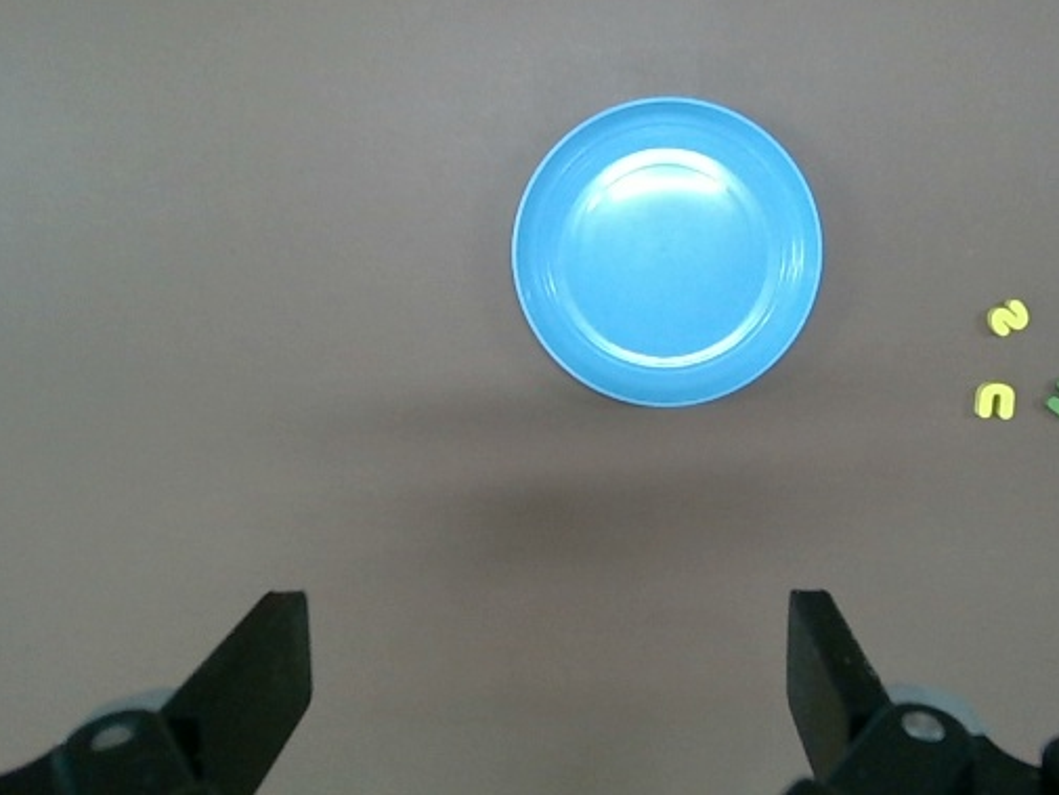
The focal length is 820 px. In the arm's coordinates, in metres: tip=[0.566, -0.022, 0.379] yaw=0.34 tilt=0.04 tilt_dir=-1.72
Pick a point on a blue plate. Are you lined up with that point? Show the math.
Blue plate: pixel (667, 240)
Going straight down, the gripper lands at: (597, 325)
Error right in the image ≈ 0.048 m
Error up in the image ≈ 0.055 m
Image right, in the arm's axes = (cos(yaw), sin(yaw)) = (cos(0.34), sin(0.34)) = (0.943, 0.333)
Image up, in the arm's axes = (-sin(yaw), cos(yaw)) = (-0.333, 0.943)
Move = error right × image right + error up × image up = 0.048 × (0.943, 0.333) + 0.055 × (-0.333, 0.943) = (0.027, 0.068) m
New position = tip + move = (0.566, -0.022) + (0.027, 0.068) = (0.593, 0.046) m
Length of the move = √(0.027² + 0.068²) = 0.073 m
Lined up (within 0.02 m)? 0.073 ≥ 0.02, so no
